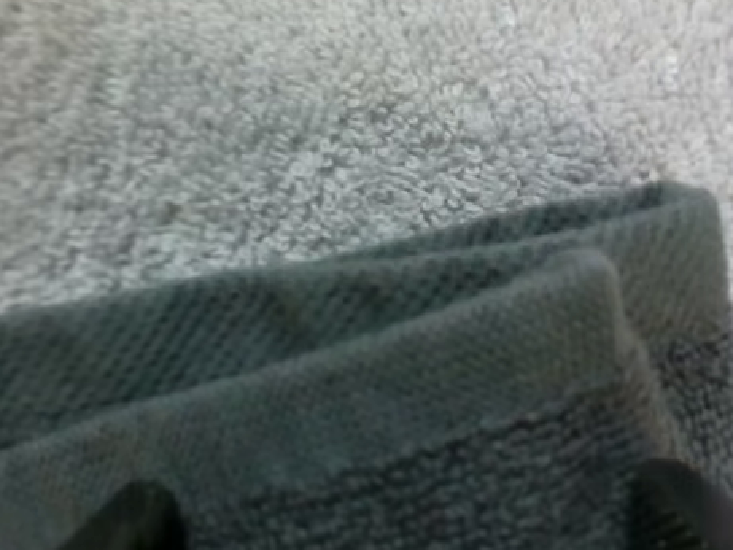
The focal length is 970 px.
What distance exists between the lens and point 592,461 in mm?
111

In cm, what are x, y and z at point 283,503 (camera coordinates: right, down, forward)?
(-1.0, 2.6, 11.1)

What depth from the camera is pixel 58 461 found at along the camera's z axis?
11.3 cm

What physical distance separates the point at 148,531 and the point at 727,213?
0.329ft

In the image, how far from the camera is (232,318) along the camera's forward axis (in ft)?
0.404

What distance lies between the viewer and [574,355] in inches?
4.37

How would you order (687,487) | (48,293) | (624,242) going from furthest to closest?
1. (48,293)
2. (624,242)
3. (687,487)

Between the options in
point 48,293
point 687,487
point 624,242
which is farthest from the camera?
point 48,293

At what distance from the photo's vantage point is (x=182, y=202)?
14.5cm

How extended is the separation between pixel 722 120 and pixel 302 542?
0.089 m

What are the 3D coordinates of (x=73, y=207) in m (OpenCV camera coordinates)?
(-0.043, -0.010, 0.144)

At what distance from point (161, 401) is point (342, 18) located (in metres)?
0.062

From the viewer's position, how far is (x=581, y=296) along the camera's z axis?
112 mm

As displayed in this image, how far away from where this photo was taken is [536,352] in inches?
4.36

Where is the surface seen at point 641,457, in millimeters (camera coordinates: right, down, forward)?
(32, 21, 114)

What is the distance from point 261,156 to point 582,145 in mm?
48

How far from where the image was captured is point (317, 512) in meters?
0.111

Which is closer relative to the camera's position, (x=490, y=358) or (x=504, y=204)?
(x=490, y=358)

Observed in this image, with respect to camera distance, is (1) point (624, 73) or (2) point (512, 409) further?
(1) point (624, 73)

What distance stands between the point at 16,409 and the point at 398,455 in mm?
48

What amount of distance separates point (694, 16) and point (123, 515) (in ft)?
0.347

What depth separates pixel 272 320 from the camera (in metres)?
0.123

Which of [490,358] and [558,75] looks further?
[558,75]
